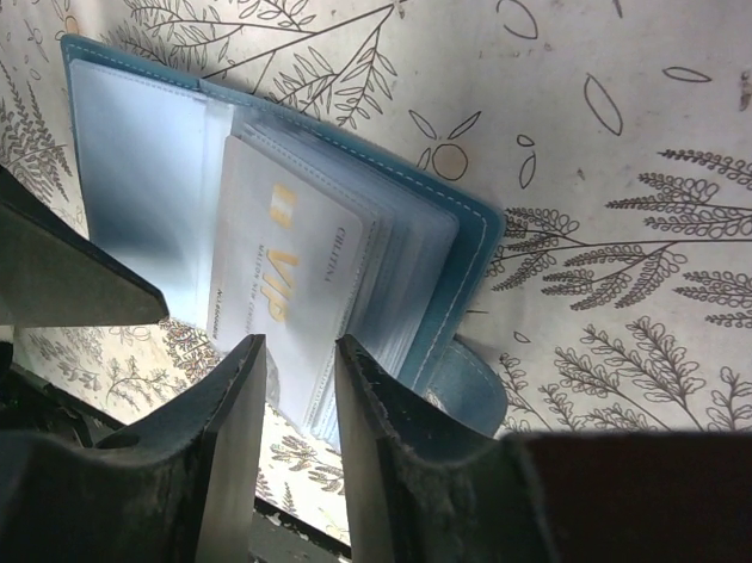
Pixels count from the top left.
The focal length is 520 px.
Input: What is the Euclidean distance from the gripper fingertips to the card holder at <154, 121>?
Output: About 9 cm.
